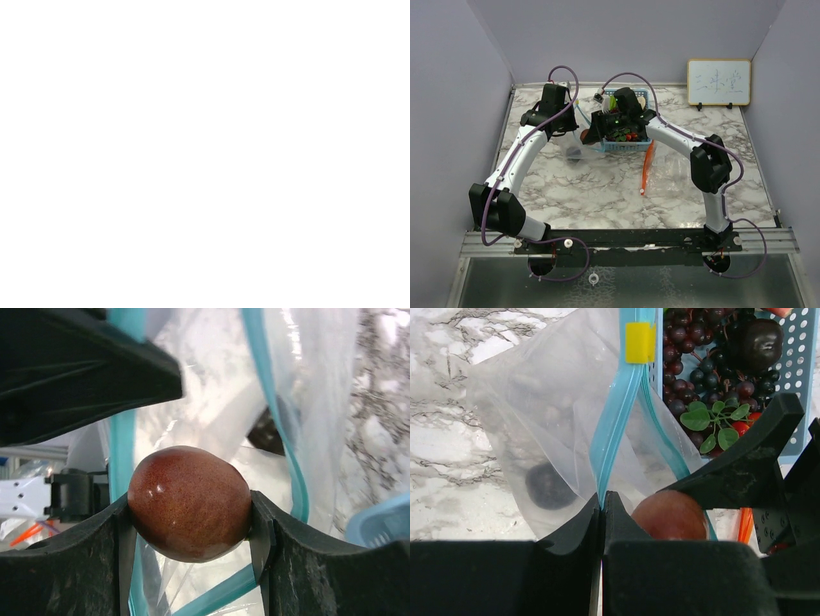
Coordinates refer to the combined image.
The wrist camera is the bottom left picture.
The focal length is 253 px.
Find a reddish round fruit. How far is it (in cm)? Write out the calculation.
Pixel: (189, 497)
Edges: (128, 504), (251, 504)
Apparent span = 251 - 128 = 123 px
Actual span ~ 5.6 cm
Distance from the camera = focal length * actual span / apparent span = 253 * 5.6 / 123 = 11.5 cm
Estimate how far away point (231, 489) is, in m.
0.112
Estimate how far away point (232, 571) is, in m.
0.325
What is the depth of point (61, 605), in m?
0.061
